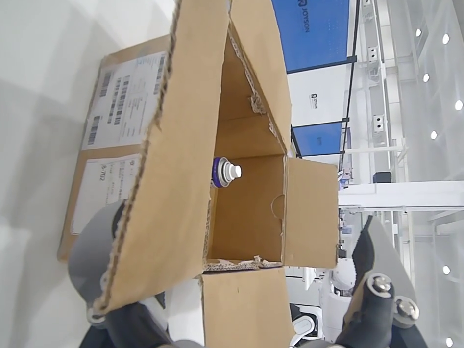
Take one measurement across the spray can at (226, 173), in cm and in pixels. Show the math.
Real size ~ 4.1 cm
Edge pixels: (225, 157), (227, 185)
Apparent size = sqrt((227 - 225)**2 + (185 - 157)**2) = 28 px
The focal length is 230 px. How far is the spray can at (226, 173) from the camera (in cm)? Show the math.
Depth = focal length * real size / apparent size = 230 * 4.1 / 28 = 33.7 cm
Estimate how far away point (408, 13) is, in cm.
552.6
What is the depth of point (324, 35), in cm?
248.4
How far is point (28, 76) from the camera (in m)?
0.195
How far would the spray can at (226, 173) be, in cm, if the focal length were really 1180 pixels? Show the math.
Depth = focal length * real size / apparent size = 1180 * 4.1 / 28 = 172.8 cm
